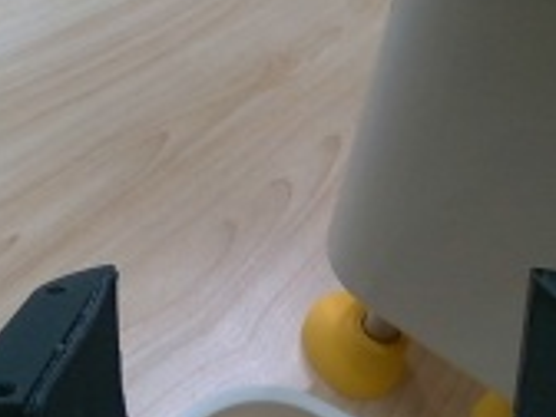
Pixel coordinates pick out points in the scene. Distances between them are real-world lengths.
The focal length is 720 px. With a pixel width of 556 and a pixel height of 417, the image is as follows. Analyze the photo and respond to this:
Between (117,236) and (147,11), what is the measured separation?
0.19 meters

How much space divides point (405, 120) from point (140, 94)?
0.783ft

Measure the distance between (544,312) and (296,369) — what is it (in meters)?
0.19

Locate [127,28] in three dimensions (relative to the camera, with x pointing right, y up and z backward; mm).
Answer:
(-88, 104, -429)

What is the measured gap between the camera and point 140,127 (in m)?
0.37

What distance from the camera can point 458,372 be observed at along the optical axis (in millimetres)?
295

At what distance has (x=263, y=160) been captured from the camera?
0.37m

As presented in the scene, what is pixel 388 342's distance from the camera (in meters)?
0.26

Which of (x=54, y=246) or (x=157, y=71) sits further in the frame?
(x=157, y=71)

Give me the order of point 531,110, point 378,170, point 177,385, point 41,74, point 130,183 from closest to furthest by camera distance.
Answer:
1. point 531,110
2. point 378,170
3. point 177,385
4. point 130,183
5. point 41,74

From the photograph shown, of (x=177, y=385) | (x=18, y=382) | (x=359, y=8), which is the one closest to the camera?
(x=18, y=382)

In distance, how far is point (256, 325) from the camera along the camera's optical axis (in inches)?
11.53

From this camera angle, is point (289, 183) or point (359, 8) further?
point (359, 8)

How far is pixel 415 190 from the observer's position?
18.3 cm

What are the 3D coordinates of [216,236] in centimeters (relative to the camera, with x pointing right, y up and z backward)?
(-2.8, -1.3, -32.4)

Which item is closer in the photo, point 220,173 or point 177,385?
point 177,385

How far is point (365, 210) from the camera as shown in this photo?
0.660ft

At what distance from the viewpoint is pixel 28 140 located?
13.57 inches

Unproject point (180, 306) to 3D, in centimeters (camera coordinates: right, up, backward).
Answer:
(-4.0, -4.0, -29.3)

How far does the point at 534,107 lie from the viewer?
15.2cm

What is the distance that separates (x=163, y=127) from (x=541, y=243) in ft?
0.79

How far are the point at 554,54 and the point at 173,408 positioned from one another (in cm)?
18.0

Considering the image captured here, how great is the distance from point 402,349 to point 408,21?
0.454 ft
